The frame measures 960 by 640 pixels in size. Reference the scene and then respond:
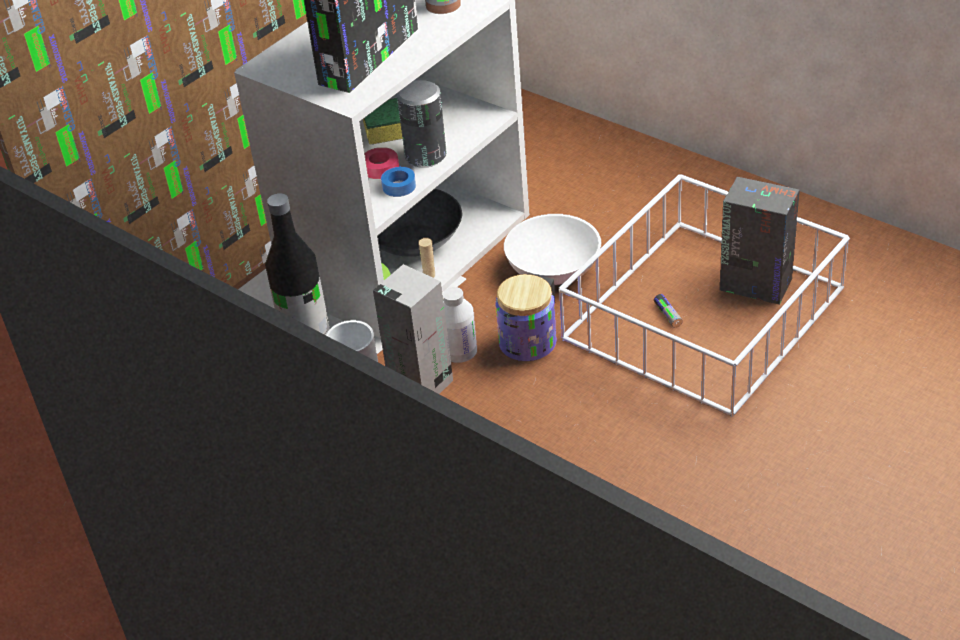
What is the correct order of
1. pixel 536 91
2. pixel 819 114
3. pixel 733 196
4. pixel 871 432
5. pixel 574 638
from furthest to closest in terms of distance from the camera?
pixel 536 91 > pixel 819 114 > pixel 733 196 > pixel 871 432 > pixel 574 638

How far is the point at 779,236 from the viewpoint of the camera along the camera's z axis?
7.375 ft

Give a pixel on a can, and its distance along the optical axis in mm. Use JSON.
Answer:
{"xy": [422, 123], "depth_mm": 2251}

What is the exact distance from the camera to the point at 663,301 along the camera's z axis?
2334 mm

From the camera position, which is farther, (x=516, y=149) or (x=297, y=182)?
(x=516, y=149)

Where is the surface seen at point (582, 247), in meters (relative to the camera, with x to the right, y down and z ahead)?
(0.169, -0.119, 2.451)

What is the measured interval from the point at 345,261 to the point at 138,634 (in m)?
0.79

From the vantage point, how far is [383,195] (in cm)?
226.4

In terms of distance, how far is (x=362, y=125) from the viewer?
2411 mm

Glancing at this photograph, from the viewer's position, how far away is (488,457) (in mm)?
1480

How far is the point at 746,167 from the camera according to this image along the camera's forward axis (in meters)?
2.60

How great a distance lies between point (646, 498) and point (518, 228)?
583 millimetres

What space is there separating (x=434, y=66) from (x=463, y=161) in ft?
0.74

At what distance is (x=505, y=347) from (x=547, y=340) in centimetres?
6.6

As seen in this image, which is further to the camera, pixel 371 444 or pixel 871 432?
pixel 871 432

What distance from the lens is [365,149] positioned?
2359 millimetres

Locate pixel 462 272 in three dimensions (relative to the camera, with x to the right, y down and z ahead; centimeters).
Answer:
(-2.9, -7.8, 244.7)

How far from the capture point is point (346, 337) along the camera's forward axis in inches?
88.70
